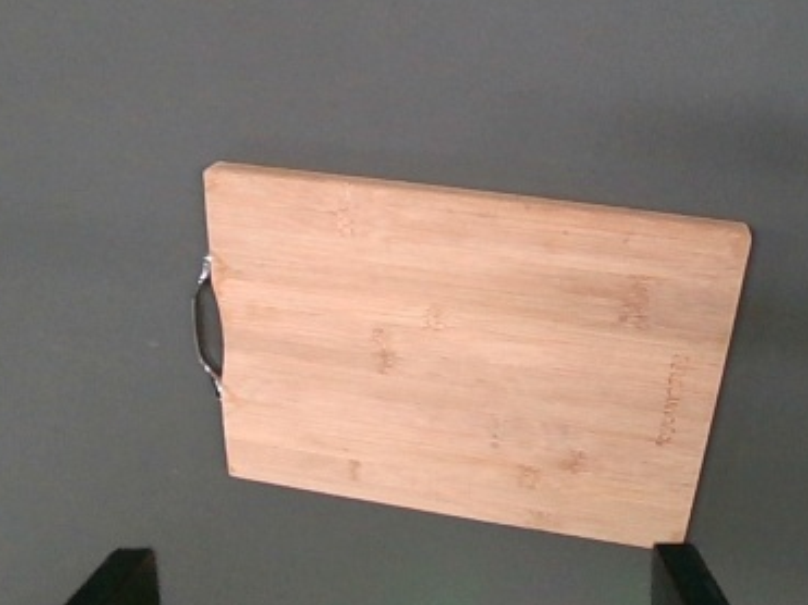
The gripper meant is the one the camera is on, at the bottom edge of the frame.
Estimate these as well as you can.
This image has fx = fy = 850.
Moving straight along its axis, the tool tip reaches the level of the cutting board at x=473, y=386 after 38.4 cm.
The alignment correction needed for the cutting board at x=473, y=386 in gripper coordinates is 1.7 cm to the right and 4.0 cm down.
